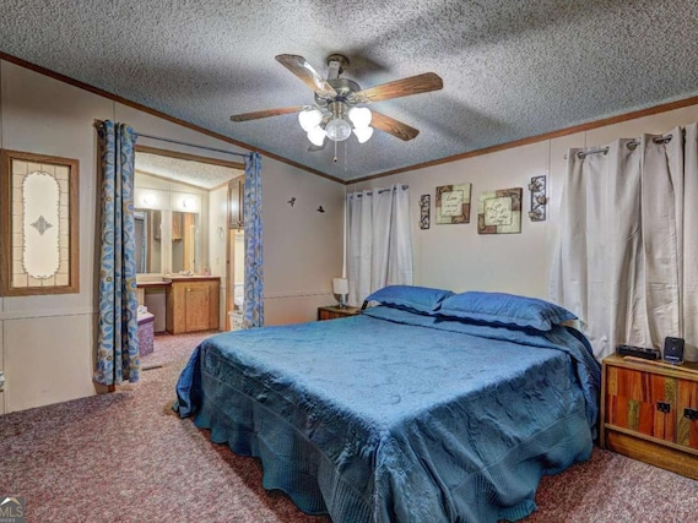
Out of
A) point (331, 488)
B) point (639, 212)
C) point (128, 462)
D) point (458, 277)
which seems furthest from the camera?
point (458, 277)

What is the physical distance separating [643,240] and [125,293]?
404cm

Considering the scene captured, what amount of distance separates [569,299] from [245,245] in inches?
123

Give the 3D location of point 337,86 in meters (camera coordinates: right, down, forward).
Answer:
(-0.07, -1.02, 2.14)

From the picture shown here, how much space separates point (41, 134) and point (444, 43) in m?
3.11

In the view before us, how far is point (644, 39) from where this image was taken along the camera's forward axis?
1949mm

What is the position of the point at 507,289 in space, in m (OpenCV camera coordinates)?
(1.43, 0.26, 3.39)

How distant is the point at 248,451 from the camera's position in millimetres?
2202

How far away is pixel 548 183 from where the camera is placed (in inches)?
123

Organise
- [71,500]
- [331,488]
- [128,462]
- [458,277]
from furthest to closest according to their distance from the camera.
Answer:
[458,277] → [128,462] → [71,500] → [331,488]

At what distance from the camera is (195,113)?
341 centimetres

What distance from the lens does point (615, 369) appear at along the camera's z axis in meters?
2.38

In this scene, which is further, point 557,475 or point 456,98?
point 456,98

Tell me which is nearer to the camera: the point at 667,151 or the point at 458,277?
the point at 667,151

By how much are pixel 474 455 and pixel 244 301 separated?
3.06 metres

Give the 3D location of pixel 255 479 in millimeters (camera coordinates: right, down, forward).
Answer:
(-513, 1195, 1999)

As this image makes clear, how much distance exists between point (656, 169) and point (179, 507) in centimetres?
345

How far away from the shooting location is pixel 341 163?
446cm

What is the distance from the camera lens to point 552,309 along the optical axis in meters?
2.74

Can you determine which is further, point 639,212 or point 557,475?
point 639,212

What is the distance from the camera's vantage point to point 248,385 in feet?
6.92

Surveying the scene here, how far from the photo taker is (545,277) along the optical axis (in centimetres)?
314

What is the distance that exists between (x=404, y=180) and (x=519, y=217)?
1438mm
